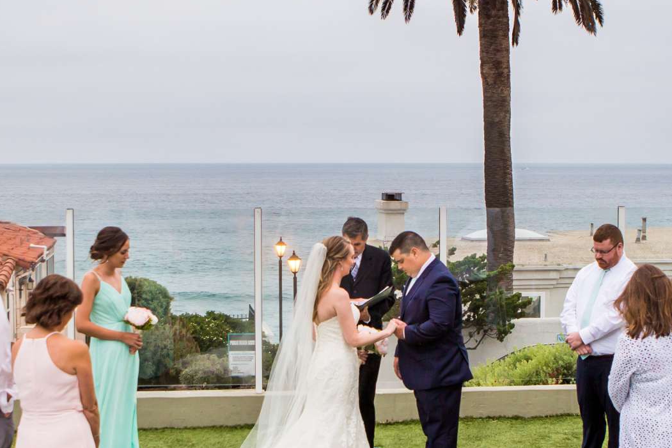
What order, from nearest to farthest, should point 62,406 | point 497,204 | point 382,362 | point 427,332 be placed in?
point 62,406 → point 427,332 → point 382,362 → point 497,204

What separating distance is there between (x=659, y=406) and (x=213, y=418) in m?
5.87

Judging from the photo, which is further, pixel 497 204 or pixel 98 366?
pixel 497 204

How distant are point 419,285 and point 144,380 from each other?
13.9 ft

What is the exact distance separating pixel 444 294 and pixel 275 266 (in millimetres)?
3447

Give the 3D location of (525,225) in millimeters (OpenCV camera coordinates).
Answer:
(2150, 16, 10357)

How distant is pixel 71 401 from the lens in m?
4.92

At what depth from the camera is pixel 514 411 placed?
9.91m

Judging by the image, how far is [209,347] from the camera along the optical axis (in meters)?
9.83

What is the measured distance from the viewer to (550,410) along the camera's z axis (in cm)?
992

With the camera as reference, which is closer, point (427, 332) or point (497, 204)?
point (427, 332)

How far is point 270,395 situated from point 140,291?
127 inches

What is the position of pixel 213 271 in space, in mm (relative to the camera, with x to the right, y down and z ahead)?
(-1286, 491, 9842)

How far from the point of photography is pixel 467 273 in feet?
33.6

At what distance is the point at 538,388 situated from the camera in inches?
390

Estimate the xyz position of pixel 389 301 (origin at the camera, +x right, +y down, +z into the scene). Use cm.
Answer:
(43, 61, 732)

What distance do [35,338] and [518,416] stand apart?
6319mm

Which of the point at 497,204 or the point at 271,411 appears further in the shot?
the point at 497,204

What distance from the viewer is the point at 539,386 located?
394 inches

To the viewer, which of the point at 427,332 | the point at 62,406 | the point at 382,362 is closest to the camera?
the point at 62,406

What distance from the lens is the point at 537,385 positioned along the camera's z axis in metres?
10.1

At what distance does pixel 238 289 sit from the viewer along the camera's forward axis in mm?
9830

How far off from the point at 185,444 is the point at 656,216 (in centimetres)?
592
